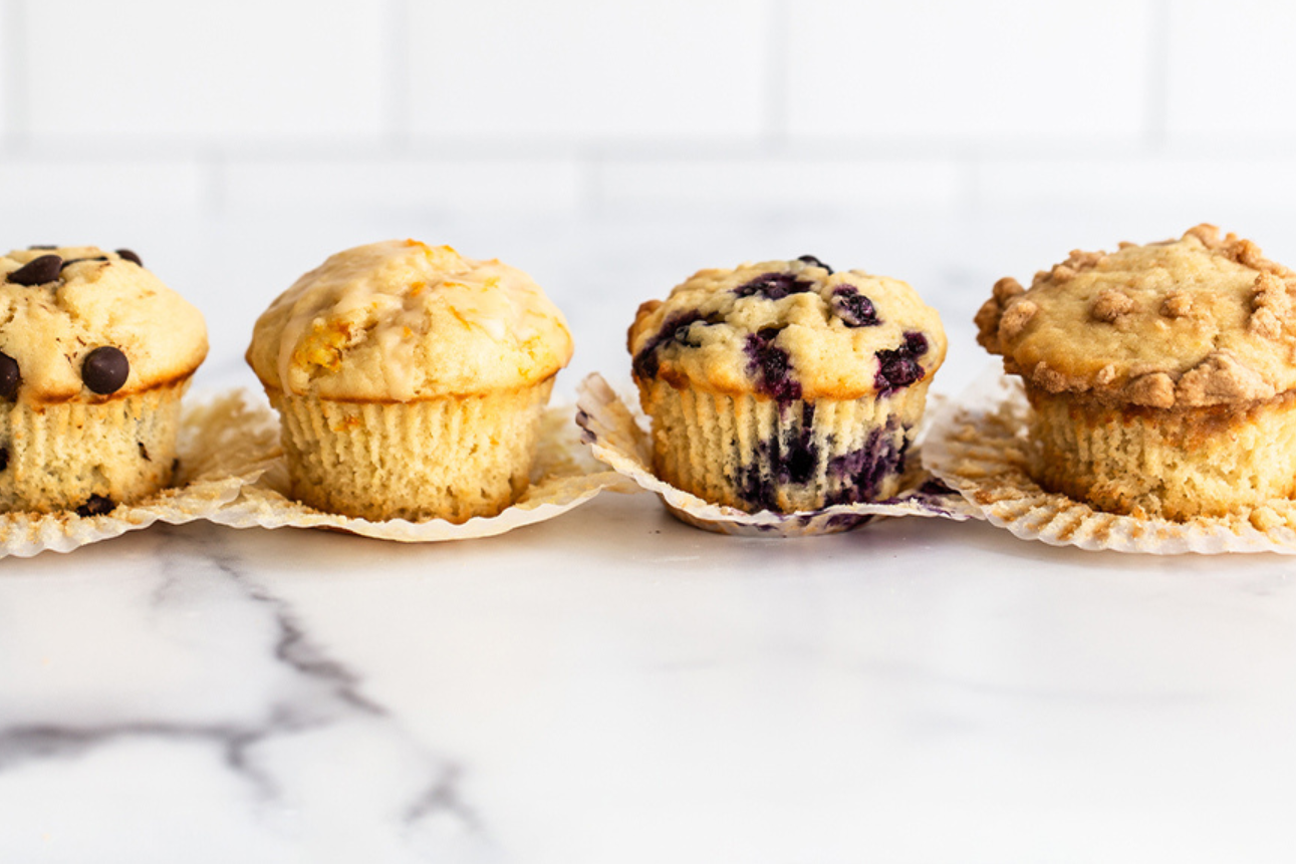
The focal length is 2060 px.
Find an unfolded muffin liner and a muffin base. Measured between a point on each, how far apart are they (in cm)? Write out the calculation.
Unfolded muffin liner: at (535, 503), depth ≈ 48.6 cm
Muffin base: at (782, 446), depth ≈ 47.6 cm
Difference in the image plane ≈ 5.9 cm
Depth difference = 48.6 - 47.6 = 1.0 cm
Distance = √(difference in the image plane² + depth difference²) = √(5.9² + 1.0²) = 6.0 cm
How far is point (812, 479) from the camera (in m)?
0.48
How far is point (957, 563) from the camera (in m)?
0.47
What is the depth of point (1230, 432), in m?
0.47
